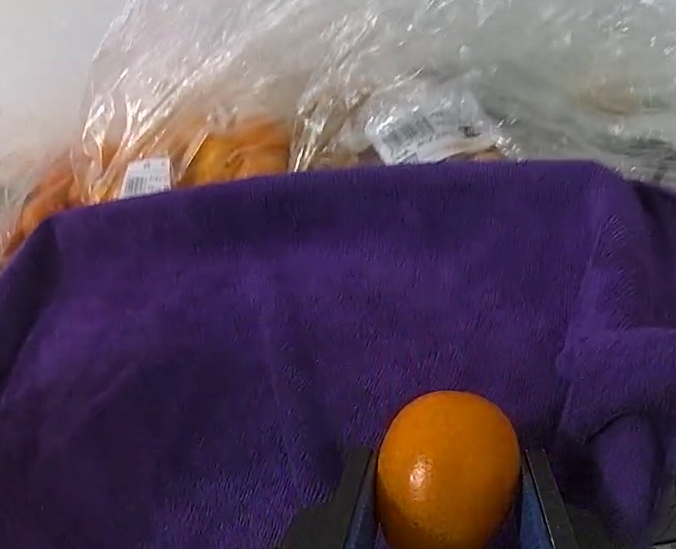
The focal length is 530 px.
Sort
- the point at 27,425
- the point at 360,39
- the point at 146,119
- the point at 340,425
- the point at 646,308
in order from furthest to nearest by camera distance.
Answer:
the point at 146,119
the point at 360,39
the point at 27,425
the point at 340,425
the point at 646,308

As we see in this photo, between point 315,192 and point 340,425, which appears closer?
point 340,425

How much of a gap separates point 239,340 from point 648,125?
22.6 cm

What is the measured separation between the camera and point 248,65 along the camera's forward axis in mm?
317

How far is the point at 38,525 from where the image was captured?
0.573 feet

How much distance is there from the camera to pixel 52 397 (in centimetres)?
22.9

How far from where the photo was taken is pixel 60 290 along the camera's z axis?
0.977 feet

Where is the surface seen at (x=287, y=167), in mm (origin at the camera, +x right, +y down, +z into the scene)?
(-30, -60, 297)

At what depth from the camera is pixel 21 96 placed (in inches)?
16.56

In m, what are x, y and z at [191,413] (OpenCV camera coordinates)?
(-0.058, 0.051, 0.194)

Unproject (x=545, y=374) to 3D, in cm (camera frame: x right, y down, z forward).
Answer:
(6.5, 3.1, 15.6)

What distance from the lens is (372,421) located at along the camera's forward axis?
0.166 meters

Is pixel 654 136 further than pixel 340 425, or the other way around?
pixel 654 136

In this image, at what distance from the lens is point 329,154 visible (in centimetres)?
24.8

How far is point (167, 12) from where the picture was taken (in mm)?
302

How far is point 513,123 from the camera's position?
225 mm

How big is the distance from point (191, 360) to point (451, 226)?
121mm

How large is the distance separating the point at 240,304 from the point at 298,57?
0.538ft

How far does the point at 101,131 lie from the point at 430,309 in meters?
0.287

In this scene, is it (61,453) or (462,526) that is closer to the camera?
(462,526)

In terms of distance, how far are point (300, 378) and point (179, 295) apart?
3.79 inches

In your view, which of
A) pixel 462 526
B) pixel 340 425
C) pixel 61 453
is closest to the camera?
pixel 462 526

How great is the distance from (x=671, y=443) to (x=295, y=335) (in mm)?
142
